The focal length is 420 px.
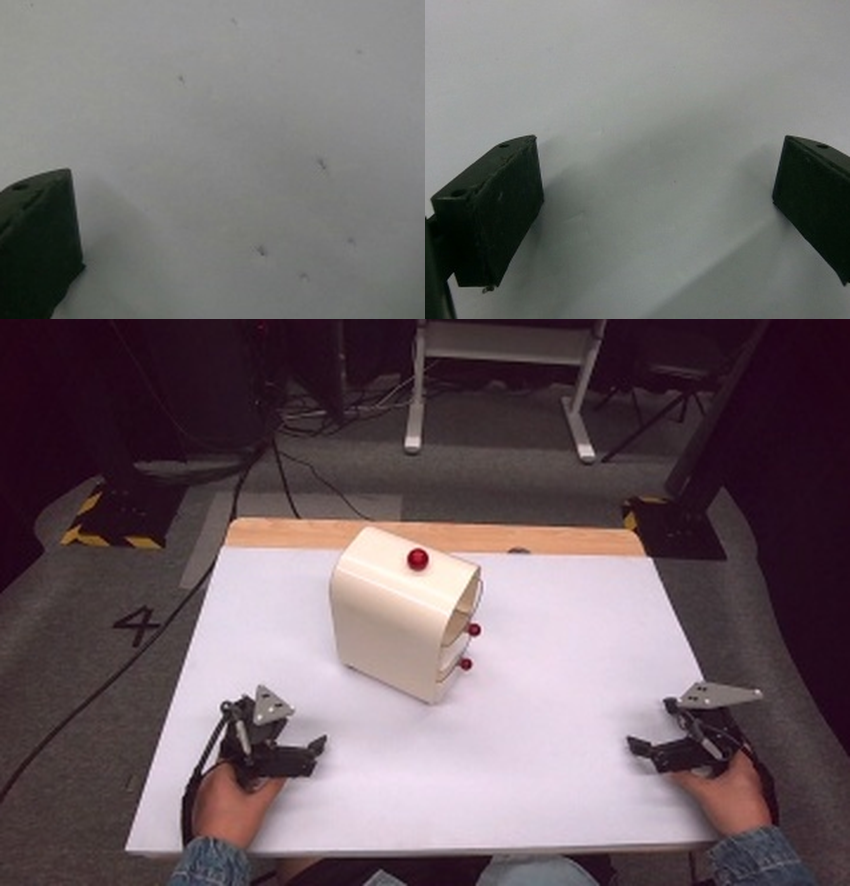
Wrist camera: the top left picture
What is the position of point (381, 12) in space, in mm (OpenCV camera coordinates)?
(52, -45, 123)

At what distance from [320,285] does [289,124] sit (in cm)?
4.1

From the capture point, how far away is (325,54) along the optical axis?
0.387 ft

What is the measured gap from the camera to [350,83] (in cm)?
11.4

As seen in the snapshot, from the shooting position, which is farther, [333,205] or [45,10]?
[45,10]

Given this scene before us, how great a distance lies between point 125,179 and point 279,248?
0.134 feet

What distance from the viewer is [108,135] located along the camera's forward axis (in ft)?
0.363

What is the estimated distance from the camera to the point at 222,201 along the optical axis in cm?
10.1

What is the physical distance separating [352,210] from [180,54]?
6.4 centimetres

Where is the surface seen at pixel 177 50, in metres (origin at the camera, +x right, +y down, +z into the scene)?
(-0.010, -0.031, 0.121)

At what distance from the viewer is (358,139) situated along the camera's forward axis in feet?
0.348

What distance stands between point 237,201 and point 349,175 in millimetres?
28

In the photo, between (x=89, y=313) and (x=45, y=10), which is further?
(x=45, y=10)

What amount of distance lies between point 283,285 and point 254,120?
1.67 inches

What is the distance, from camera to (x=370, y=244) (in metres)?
0.095

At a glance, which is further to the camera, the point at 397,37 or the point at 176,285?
the point at 397,37

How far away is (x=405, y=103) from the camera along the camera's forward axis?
0.361 ft

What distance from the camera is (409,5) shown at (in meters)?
0.124

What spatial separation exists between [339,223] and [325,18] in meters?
0.064

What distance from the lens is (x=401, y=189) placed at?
10.0cm

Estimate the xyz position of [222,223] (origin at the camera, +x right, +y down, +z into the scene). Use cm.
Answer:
(0.3, 1.5, 9.9)
